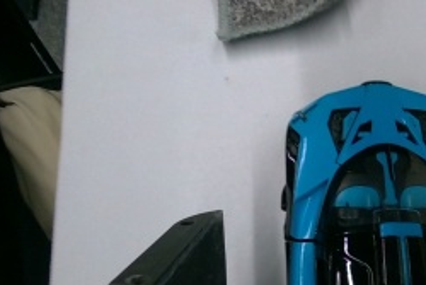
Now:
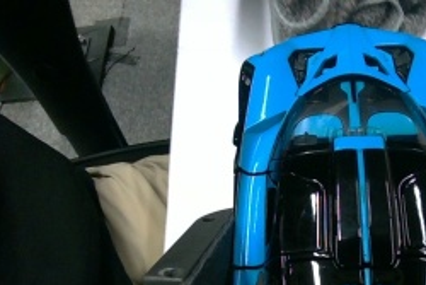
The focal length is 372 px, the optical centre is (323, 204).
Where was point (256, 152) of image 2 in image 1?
moved
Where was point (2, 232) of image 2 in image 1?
out of view
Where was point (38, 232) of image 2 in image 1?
out of view
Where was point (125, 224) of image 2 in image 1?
[41, 165]
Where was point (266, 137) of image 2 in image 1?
moved
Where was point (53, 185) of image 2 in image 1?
out of view
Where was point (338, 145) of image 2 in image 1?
moved
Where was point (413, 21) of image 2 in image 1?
out of view
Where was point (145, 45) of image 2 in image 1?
out of view
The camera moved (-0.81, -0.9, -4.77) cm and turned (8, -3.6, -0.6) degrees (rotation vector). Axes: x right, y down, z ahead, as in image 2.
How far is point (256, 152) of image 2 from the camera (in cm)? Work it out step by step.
Same point in image 1: it moved, so can't triangulate
Estimated depth ≈ 8.9 cm
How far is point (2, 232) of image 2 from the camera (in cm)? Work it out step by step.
Same point in image 1: out of view, so can't triangulate
Estimated depth ≈ 23.0 cm
